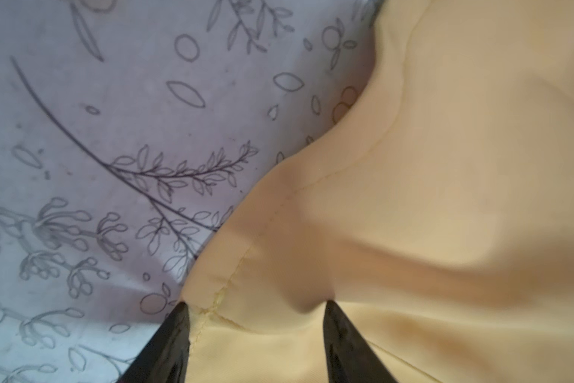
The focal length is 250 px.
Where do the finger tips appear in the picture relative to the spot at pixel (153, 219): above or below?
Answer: The finger tips appear below the spot at pixel (153, 219) in the picture.
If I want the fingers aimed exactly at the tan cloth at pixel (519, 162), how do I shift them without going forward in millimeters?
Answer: The move is 94 millimetres right and 49 millimetres up.
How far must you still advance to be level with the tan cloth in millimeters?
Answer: Roughly 20 millimetres.
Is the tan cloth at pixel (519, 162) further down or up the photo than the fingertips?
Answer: The tan cloth at pixel (519, 162) is further up in the photo.
